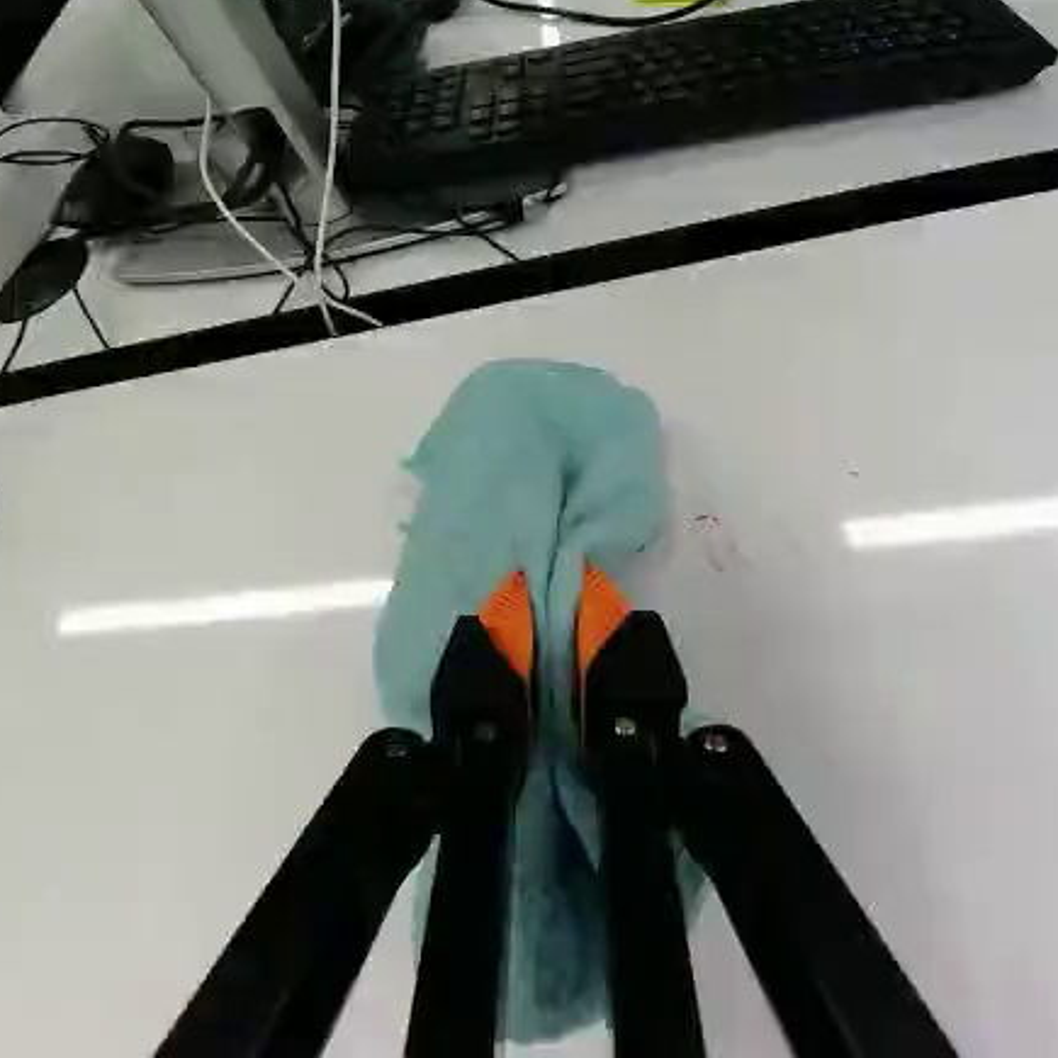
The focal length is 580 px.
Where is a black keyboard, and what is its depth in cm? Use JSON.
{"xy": [828, 59], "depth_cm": 35.4}
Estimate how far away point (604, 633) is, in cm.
15.3
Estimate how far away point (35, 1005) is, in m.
0.228
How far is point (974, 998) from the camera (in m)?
0.181
